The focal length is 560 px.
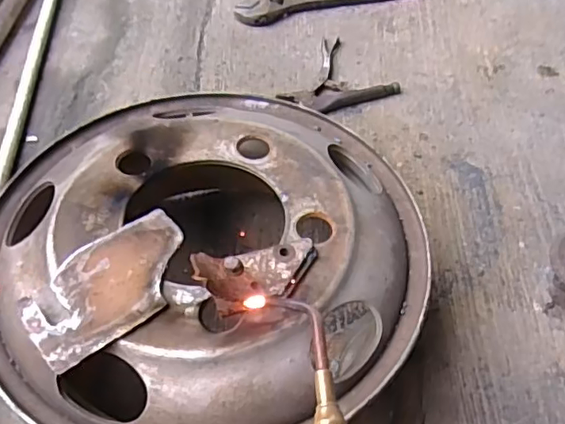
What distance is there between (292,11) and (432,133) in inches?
15.58

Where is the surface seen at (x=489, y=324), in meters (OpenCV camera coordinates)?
(0.265, 0.144, 0.692)

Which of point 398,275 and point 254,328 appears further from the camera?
point 398,275

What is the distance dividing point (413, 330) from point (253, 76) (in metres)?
0.636

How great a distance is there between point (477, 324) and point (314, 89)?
48.2 cm

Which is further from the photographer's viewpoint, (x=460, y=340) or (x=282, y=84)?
(x=282, y=84)

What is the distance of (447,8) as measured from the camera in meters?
1.130

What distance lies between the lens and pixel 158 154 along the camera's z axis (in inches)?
22.94

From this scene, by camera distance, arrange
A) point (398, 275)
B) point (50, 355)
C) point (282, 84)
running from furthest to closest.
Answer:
point (282, 84), point (398, 275), point (50, 355)

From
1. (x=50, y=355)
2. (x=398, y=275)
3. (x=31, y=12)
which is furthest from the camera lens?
(x=31, y=12)

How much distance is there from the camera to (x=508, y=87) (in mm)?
982

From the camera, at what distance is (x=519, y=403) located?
628 mm

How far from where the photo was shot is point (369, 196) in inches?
22.19

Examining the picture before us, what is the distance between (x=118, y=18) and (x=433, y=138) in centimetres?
63.9

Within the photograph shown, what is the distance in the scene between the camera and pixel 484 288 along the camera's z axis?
2.371 ft

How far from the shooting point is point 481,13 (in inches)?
43.97

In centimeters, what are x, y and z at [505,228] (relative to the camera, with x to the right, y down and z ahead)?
(32.1, 2.4, 78.3)

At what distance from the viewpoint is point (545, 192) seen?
0.825 metres

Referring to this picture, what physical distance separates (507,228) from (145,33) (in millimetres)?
718

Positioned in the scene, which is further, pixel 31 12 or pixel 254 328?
pixel 31 12

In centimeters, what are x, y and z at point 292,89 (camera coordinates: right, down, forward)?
(1.7, -21.0, 97.3)

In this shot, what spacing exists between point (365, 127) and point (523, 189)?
26.5 centimetres

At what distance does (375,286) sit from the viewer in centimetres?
50.0
